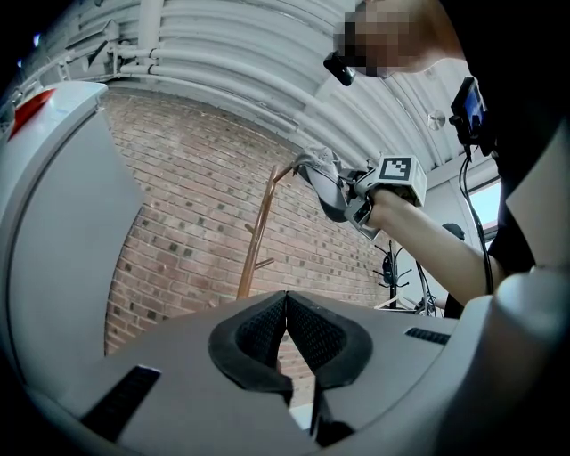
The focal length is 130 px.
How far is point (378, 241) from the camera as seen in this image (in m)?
1.446

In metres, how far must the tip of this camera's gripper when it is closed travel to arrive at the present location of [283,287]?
0.711

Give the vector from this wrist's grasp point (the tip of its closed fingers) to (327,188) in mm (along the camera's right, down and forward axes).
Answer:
(94, -145, 192)

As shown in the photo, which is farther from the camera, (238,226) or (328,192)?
(238,226)

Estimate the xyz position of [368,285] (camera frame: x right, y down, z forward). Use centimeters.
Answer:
(82.8, 57.6, 113.3)

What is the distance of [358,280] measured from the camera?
1077 millimetres

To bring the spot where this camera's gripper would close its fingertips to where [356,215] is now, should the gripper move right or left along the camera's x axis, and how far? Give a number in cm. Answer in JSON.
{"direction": "right", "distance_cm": 12.9}

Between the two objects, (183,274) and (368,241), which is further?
(368,241)

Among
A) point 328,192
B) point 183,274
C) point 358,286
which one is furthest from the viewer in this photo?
point 358,286

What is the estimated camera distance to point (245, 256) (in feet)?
2.308

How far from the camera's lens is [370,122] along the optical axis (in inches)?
43.44

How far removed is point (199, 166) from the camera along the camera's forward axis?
27.91 inches

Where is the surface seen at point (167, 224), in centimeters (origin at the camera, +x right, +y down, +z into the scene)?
(-58.4, -1.0, 55.3)

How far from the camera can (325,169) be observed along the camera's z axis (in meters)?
0.315

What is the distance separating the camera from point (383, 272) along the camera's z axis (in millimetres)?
1053

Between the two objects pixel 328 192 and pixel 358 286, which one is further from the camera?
pixel 358 286

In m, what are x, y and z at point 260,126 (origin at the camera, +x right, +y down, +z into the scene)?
(-0.218, -0.934, 1.073)

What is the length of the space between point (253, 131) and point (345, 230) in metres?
1.207

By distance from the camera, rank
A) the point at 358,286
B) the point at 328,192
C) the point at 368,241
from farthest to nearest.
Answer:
the point at 368,241 > the point at 358,286 > the point at 328,192

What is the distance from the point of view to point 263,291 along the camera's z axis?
69.1cm

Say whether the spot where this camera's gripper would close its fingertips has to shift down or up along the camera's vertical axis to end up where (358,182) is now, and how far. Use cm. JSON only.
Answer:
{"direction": "up", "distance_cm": 13.6}

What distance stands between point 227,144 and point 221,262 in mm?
815

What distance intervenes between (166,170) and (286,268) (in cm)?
93.5

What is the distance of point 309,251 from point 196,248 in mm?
692

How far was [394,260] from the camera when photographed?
3.123 feet

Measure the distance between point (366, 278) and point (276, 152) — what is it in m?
1.431

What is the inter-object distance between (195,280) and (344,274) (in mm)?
1033
